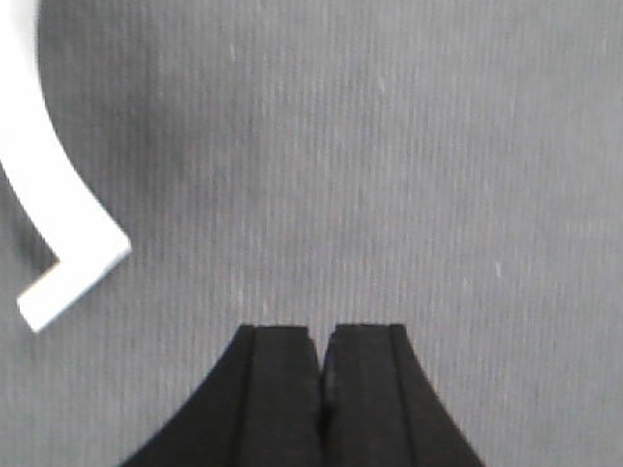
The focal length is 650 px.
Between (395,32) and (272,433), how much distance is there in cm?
14.2

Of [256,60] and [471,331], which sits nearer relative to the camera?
[256,60]

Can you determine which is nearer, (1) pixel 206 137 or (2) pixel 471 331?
(1) pixel 206 137

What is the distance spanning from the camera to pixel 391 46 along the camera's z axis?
19.3 centimetres

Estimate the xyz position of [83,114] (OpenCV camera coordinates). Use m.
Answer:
(-0.066, -0.034, 0.186)

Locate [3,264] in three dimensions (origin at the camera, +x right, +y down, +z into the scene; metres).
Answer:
(-0.089, 0.009, 0.190)

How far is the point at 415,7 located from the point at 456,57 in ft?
0.065

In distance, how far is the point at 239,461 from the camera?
7.7cm

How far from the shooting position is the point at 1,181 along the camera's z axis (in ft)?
0.609

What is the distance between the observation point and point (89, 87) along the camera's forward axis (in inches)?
7.27

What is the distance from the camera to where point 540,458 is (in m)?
0.226

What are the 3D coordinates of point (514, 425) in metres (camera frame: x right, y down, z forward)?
(0.067, 0.063, 0.222)

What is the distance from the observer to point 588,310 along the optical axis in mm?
220

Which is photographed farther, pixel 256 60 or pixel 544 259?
pixel 544 259

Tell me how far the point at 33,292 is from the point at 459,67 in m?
0.140

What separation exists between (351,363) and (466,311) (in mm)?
126

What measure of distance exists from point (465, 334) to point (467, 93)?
3.05 inches

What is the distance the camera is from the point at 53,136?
7.04 inches

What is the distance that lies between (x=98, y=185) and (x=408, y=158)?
0.307ft

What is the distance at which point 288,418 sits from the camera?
85 millimetres

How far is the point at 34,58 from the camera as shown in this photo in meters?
0.177
